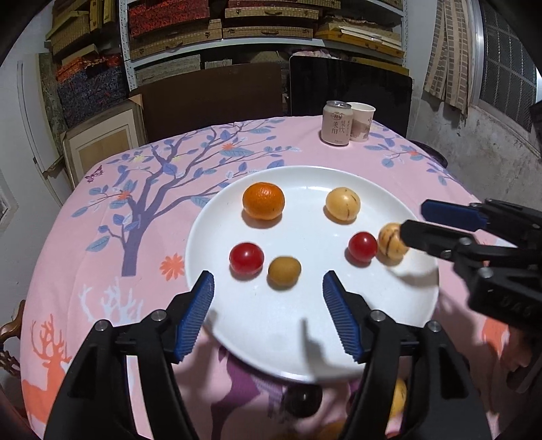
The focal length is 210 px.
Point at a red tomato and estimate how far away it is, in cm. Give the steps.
Pixel: (245, 256)
Edge pixels: (229, 258), (264, 258)
Apparent size = 264 − 229 = 35 px
Physical size ≈ 3.1 cm
Depth = focal length × physical size ÷ apparent size = 210 × 3.1 ÷ 35 = 18.6 cm
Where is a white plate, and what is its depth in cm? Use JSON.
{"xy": [283, 333], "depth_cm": 15.4}
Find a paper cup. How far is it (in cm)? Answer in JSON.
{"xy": [364, 112], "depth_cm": 37.1}
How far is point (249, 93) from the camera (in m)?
1.042
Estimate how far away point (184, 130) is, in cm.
106.7
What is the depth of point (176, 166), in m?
0.369
